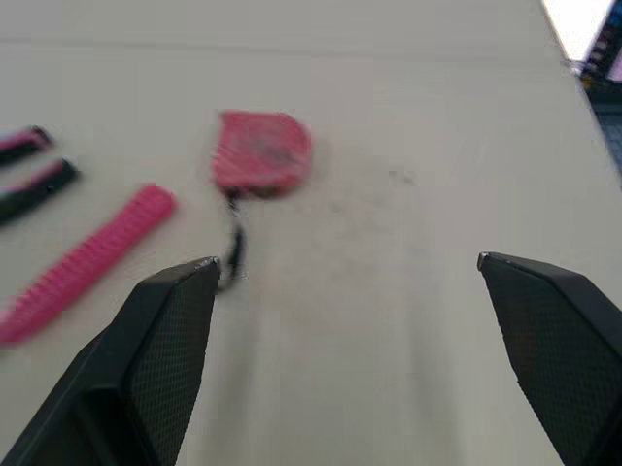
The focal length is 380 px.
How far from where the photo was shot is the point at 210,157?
0.251m

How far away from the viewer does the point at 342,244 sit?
21.4cm

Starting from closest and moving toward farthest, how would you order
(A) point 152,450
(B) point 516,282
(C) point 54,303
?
(A) point 152,450 → (B) point 516,282 → (C) point 54,303

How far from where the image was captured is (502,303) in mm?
93

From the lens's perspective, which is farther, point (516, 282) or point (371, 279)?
point (371, 279)

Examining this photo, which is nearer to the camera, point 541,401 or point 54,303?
point 541,401

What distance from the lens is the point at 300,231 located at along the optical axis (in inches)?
8.61

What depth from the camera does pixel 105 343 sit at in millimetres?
62

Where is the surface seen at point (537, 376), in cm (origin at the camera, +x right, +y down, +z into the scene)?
(4.6, 2.9, 7.7)

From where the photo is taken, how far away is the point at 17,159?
0.237 meters

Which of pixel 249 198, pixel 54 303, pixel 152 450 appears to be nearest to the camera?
pixel 152 450

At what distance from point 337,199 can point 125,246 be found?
0.399ft

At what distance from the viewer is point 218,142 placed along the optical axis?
0.240 m

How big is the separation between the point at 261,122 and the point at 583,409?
22.7 cm

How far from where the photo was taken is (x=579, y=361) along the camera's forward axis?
6.5 centimetres

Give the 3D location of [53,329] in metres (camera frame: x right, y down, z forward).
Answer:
(-0.129, 0.047, 0.188)

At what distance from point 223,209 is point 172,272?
14.7 centimetres

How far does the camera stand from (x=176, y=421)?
70mm

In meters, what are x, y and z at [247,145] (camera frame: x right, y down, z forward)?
(-0.041, -0.057, 0.242)

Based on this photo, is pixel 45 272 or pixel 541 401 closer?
pixel 541 401

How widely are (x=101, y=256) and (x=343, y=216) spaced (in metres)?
0.132

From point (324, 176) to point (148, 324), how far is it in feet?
0.620

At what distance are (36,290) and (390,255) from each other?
0.589ft
